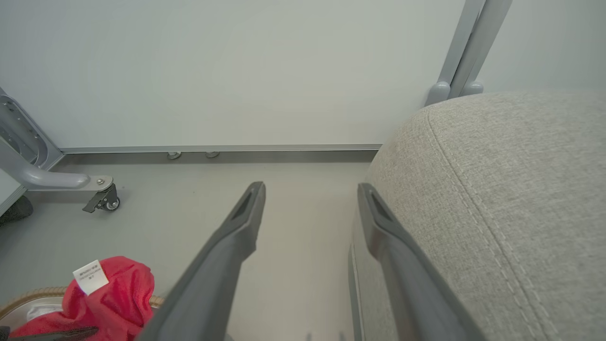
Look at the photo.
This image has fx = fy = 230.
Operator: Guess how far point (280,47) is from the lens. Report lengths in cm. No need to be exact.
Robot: 42 centimeters
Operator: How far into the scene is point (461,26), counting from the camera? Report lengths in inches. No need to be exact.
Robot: 16 inches
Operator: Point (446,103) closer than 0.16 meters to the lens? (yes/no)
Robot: no
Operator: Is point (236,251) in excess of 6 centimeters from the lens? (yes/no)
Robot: yes
